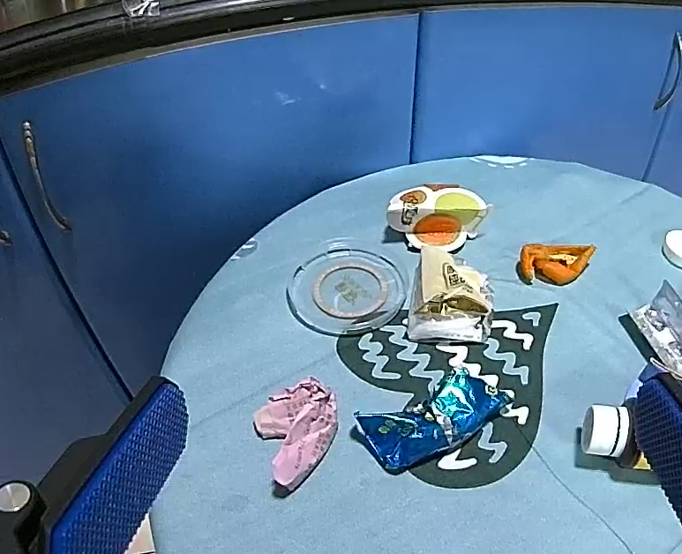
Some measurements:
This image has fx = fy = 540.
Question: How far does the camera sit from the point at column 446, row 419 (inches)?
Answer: It's about 11.8 in away.

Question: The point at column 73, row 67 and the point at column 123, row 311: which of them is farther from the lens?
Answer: I'd go with the point at column 123, row 311.

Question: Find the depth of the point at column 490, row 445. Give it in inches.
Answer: 12.2 in.

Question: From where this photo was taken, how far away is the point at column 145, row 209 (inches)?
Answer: Maybe 18.5 in.

